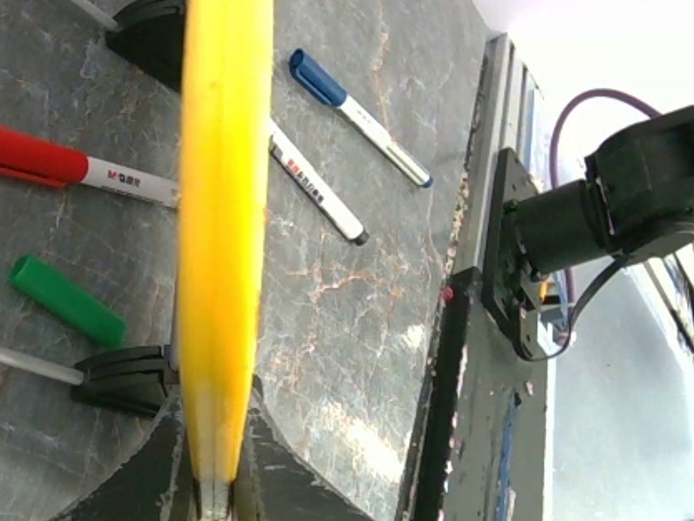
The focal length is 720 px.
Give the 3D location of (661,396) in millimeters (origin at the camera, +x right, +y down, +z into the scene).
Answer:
(355, 159, 884)

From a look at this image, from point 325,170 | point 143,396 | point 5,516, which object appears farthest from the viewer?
point 325,170

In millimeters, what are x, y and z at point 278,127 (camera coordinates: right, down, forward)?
(-37, -69, 382)

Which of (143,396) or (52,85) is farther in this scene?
(52,85)

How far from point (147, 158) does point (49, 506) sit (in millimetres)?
145

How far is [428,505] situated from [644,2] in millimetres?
606

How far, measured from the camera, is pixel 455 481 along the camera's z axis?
412 millimetres

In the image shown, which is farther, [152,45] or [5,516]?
[152,45]

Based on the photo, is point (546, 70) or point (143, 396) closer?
point (143, 396)

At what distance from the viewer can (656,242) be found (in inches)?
20.89

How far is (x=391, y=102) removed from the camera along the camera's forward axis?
51.5 cm

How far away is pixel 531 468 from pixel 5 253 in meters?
0.39

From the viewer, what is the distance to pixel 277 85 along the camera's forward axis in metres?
0.39

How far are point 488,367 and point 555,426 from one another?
11.2 cm

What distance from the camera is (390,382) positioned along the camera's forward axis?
0.39 meters

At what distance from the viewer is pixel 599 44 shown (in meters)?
0.82

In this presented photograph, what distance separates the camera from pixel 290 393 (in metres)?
0.32

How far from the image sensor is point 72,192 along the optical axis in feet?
0.82

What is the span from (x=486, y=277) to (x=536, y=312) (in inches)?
3.08

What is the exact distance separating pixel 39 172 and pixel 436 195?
33.9cm

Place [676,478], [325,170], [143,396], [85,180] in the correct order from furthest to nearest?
[676,478] → [325,170] → [85,180] → [143,396]

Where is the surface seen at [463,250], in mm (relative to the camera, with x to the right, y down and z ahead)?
(82, -6, 547)

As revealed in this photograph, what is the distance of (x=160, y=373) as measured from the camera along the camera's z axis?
0.736ft
